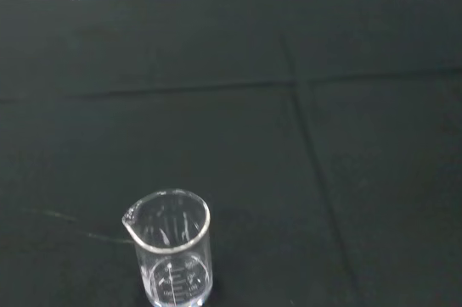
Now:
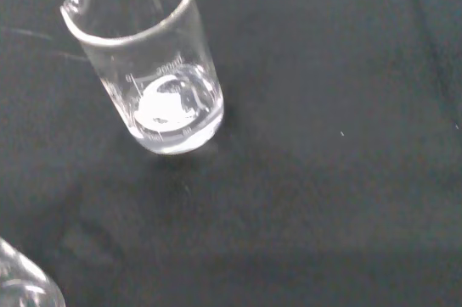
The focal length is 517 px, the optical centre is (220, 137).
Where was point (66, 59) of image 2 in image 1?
[90, 237]
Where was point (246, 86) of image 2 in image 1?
[226, 264]
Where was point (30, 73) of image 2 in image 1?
[62, 247]
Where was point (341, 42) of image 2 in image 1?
[286, 235]
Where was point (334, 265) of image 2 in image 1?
out of view
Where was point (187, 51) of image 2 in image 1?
[202, 250]
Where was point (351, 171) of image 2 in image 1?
out of view
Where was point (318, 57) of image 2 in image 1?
[272, 245]
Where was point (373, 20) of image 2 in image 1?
[305, 221]
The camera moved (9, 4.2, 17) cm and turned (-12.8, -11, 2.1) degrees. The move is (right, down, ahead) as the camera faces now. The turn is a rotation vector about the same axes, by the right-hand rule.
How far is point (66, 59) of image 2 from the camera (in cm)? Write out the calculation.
Same point in image 1: (90, 237)
Lens distortion: small
With the camera's turn undone = (90, 237) rotated by (12.8, 11, -2.1) degrees = (195, 122)
Shift in x = 195 - 66 = 129 px
Pixels from centre = 195 - 220 = -25 px
Depth = (focal length * move right - pixels from centre * move ahead) / shift = (517 * 9 - (-25) * 17) / 129 = (4653 - (-425)) / 129 = 5078 / 129 = 39.4 cm
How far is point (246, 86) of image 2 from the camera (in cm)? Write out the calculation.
Same point in image 1: (226, 264)
Lens distortion: small
With the camera's turn undone = (226, 264) rotated by (12.8, 11, -2.1) degrees = (328, 145)
Shift in x = 328 - 246 = 82 px
Pixels from centre = 328 - 220 = 108 px
Depth = (focal length * move right - pixels from centre * move ahead) / shift = (517 * 9 - 108 * 17) / 82 = (4653 - 1836) / 82 = 2817 / 82 = 34.4 cm
